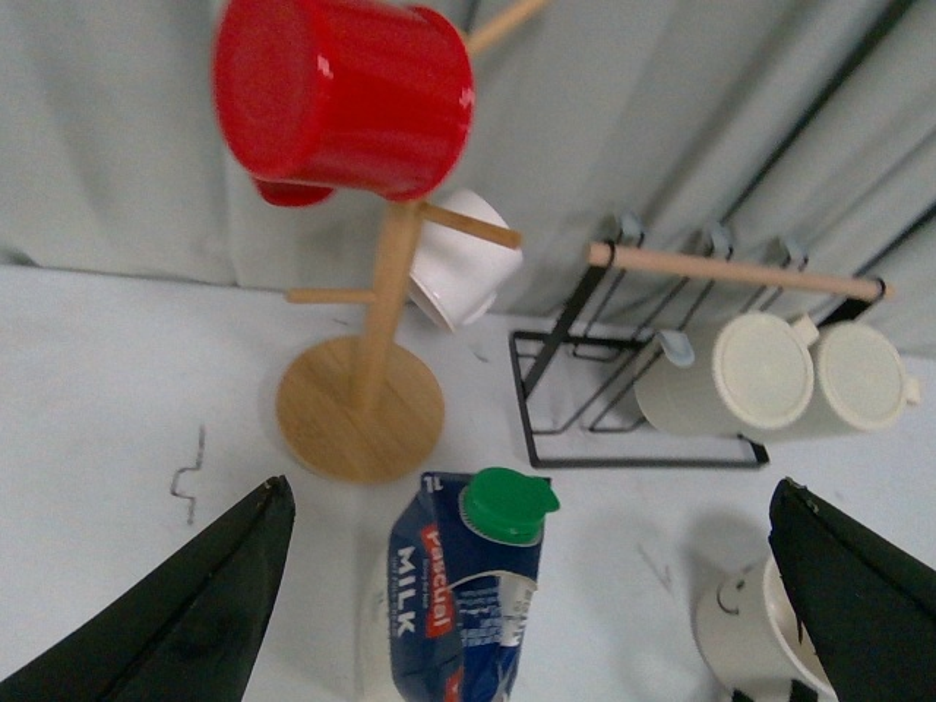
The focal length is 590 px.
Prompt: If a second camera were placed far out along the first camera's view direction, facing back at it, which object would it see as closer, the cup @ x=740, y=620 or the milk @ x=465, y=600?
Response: The cup

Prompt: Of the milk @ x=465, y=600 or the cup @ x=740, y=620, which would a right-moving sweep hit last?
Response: The cup

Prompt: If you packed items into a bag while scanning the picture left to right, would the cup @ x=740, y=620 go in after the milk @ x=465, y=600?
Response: Yes

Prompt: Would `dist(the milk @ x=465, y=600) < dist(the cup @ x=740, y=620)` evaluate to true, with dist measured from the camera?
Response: Yes

